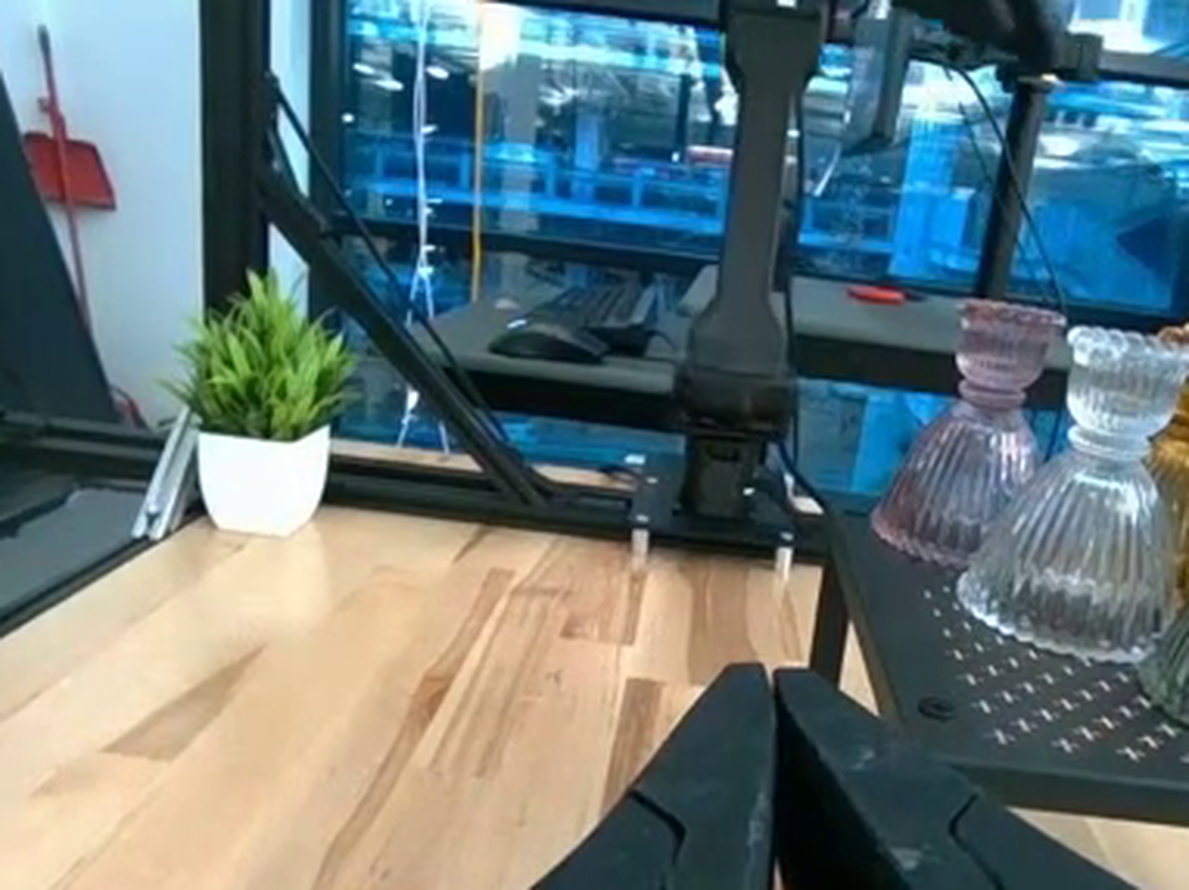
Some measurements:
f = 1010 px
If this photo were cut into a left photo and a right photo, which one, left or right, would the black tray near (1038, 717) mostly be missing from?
left
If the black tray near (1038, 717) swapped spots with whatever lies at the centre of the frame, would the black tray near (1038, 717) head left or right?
left
